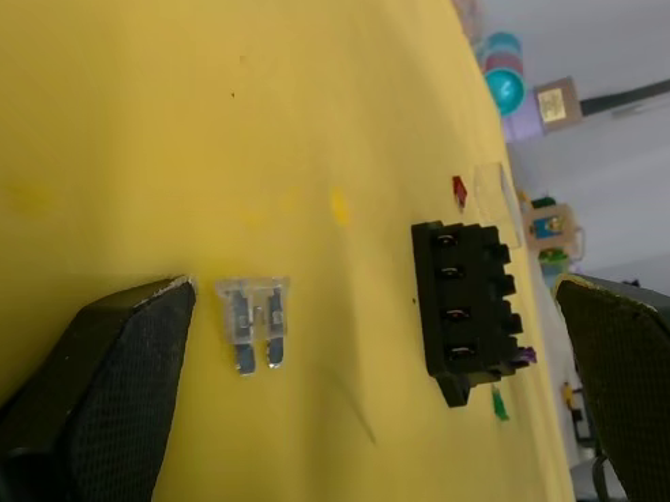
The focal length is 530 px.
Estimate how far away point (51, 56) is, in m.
0.09
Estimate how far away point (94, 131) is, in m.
0.09
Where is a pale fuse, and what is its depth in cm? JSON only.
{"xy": [255, 323], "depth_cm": 10.8}
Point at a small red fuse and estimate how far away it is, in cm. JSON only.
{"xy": [459, 188], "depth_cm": 32.8}
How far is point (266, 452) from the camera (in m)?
0.11
